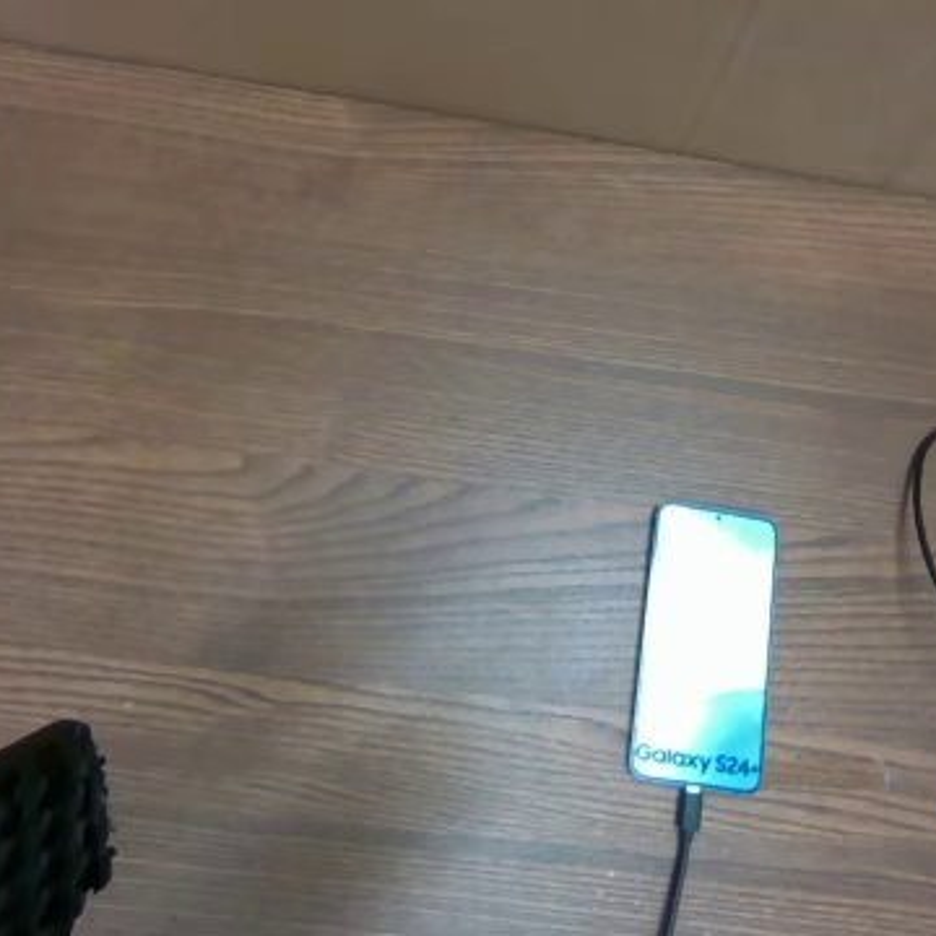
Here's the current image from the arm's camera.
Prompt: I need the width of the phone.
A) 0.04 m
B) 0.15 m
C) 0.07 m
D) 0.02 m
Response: C

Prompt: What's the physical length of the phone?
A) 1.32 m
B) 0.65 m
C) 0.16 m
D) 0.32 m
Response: C

